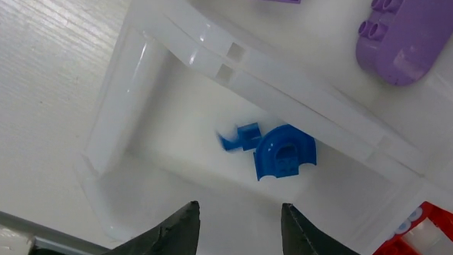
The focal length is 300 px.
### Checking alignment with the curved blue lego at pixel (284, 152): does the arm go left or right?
Right

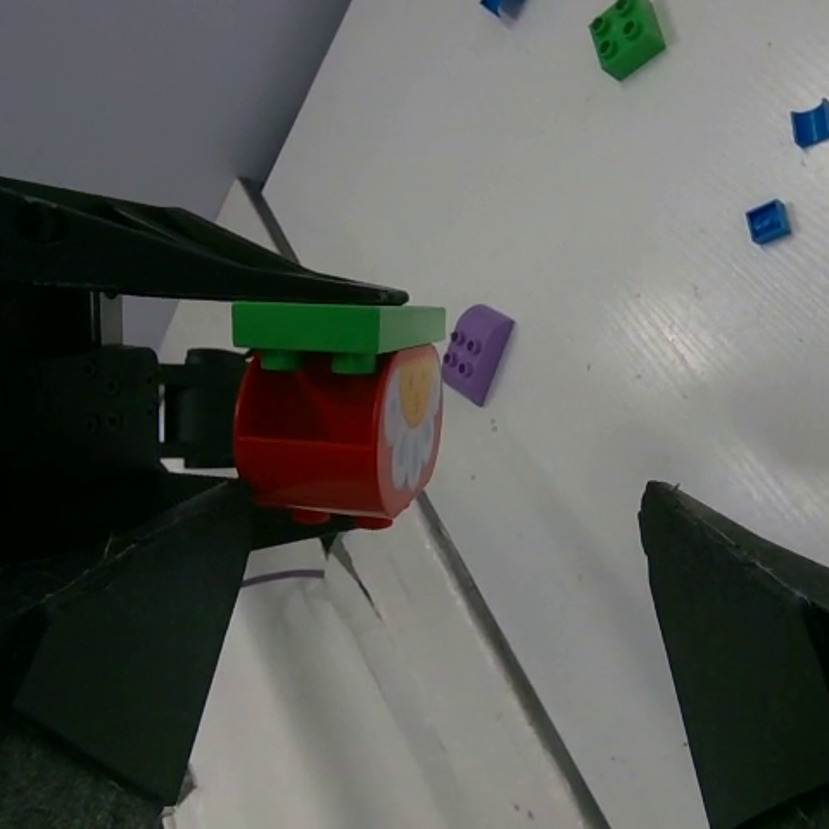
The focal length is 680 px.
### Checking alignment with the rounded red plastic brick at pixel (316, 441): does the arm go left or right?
Left

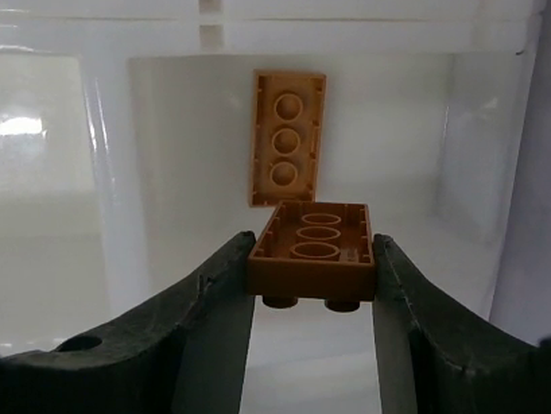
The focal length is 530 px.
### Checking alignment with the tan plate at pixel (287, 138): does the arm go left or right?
Left

